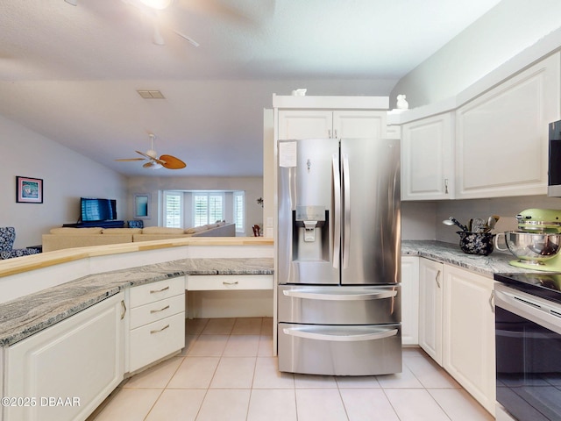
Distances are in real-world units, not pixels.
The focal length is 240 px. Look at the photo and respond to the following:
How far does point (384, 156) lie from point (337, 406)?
1.61 m

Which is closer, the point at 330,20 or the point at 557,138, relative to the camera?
the point at 557,138

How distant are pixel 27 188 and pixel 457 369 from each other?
7.55 meters

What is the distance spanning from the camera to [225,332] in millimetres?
2312

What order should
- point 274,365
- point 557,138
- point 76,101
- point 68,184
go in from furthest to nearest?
point 68,184 > point 76,101 > point 274,365 > point 557,138

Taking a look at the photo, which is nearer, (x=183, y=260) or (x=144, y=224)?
(x=183, y=260)

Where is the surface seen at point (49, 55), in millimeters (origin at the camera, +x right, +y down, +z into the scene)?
(-2545, -1705, 2604)

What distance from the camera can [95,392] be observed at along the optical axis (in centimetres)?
130

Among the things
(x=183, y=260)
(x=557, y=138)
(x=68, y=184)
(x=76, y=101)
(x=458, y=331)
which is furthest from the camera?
(x=68, y=184)

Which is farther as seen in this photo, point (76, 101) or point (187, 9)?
point (76, 101)

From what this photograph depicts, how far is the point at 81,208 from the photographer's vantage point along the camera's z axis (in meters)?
6.23

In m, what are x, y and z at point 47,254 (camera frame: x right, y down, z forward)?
(-1.59, 0.30, 1.61)

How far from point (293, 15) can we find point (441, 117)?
1470 millimetres

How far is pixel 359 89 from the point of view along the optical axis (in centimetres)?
320

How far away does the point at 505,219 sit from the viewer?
1.77m

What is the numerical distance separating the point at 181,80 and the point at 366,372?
12.8 feet

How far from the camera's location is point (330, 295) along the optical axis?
1592 millimetres

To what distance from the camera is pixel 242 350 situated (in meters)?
2.02

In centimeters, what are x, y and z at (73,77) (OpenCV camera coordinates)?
(-273, -175, 311)

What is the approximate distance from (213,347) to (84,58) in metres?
3.32

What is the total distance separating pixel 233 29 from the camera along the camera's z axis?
210cm

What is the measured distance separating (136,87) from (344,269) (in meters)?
3.96

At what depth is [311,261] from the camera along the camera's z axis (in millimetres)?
1641
